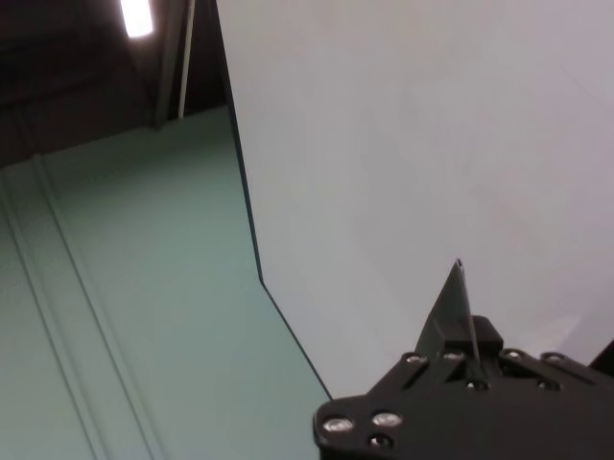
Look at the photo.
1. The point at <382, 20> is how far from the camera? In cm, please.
26
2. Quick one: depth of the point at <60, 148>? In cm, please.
186
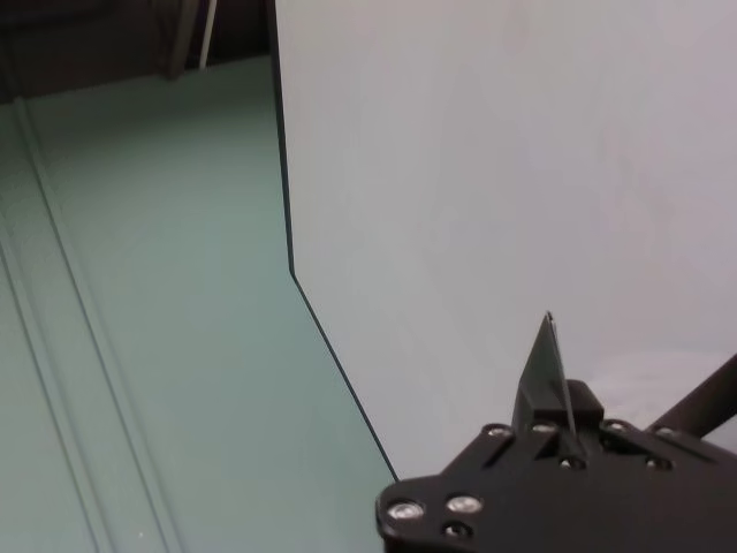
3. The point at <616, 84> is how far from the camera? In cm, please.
22
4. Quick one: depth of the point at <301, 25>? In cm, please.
51
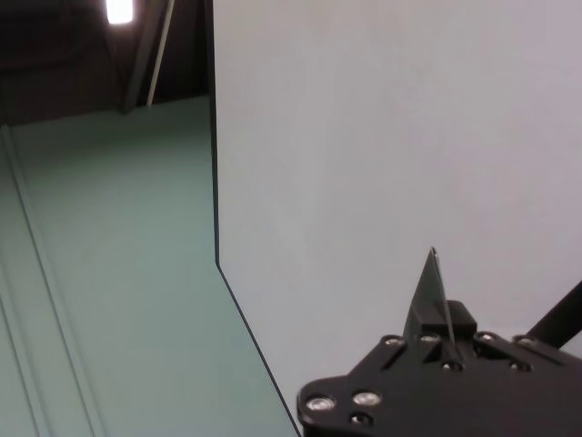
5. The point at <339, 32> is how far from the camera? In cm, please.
35
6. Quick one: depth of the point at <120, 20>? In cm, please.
169
